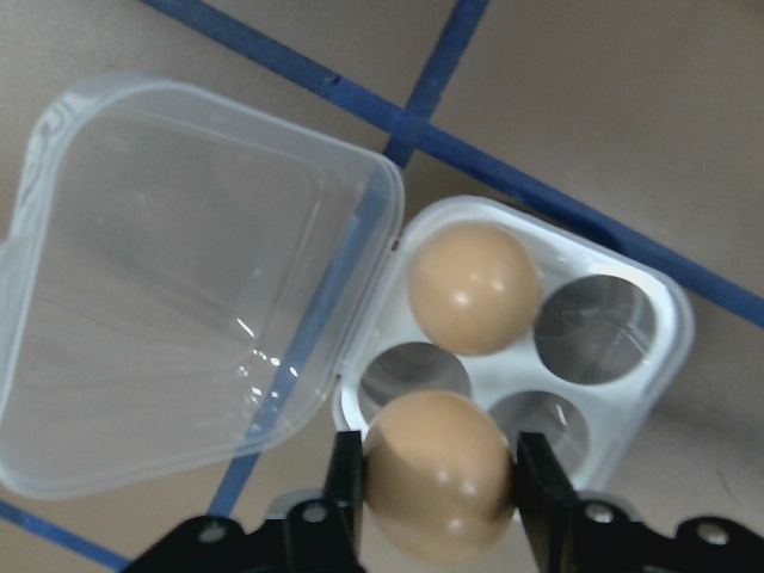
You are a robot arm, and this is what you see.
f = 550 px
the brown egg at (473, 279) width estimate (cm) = 4.0
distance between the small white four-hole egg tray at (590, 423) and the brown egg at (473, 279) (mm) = 79
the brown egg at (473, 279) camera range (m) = 0.160
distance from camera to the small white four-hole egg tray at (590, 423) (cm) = 19.7
